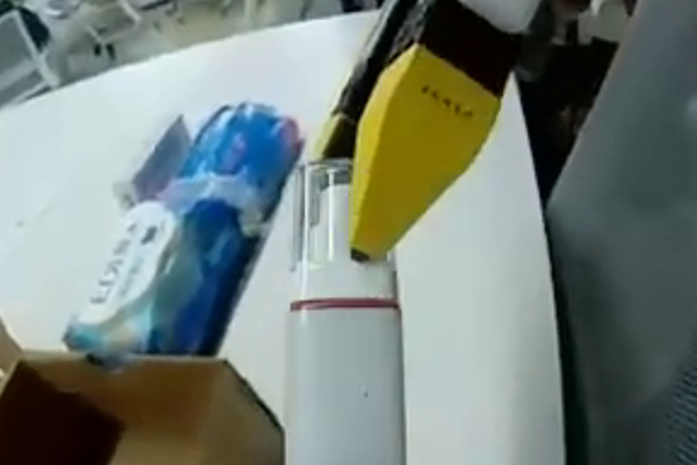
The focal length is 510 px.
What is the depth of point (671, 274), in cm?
21.4
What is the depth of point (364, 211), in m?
0.121
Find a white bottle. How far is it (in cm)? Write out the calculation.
Location: (344, 417)
Edge pixels: (289, 398), (402, 398)
Apparent size = 402 - 289 = 113 px
Real size ~ 2.6 cm
Distance from the camera = focal length * real size / apparent size = 510 * 2.6 / 113 = 11.7 cm
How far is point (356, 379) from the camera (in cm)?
11.6
